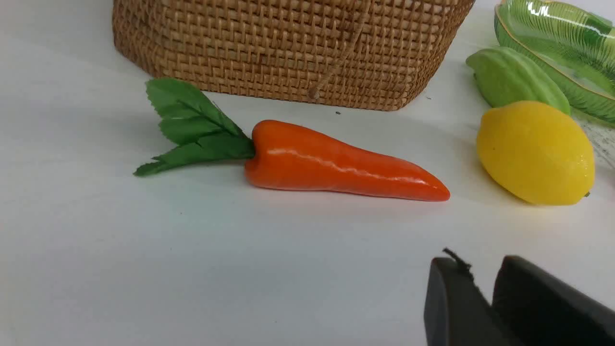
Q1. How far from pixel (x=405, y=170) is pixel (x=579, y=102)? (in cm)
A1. Just about 25.7 centimeters.

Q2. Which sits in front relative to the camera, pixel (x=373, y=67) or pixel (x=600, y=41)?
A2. pixel (x=373, y=67)

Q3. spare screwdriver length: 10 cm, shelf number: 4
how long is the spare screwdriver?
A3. 10 cm

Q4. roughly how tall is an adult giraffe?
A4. About 5 metres

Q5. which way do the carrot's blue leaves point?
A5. The carrot's leaves are green, not blue, and they point left.

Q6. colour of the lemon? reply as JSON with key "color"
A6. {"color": "yellow"}

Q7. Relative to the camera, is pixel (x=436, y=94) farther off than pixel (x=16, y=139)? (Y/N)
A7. Y

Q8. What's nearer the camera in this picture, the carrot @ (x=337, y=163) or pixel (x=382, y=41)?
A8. The carrot @ (x=337, y=163), I think.

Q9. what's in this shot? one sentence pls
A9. A toy carrot lies on a pale table near a woven brown basket, with a lemon and another piece of produce to the right and a dark gripper tip at the bottom.

